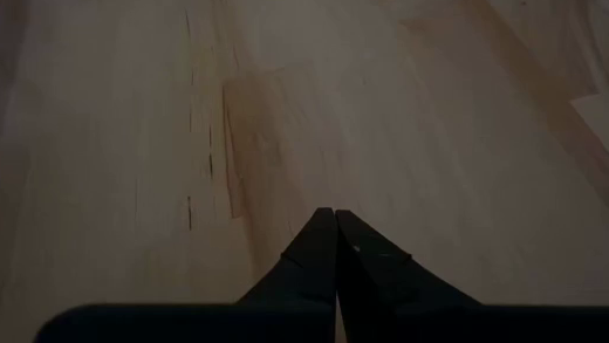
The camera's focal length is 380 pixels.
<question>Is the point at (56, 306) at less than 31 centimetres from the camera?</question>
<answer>Yes</answer>
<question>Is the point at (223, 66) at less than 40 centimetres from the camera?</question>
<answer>Yes</answer>
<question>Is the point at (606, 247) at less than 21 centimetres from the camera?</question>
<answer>Yes</answer>
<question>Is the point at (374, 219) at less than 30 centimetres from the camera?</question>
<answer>Yes</answer>
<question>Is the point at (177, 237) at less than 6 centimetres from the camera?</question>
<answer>No</answer>
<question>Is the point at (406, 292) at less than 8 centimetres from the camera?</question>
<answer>Yes</answer>
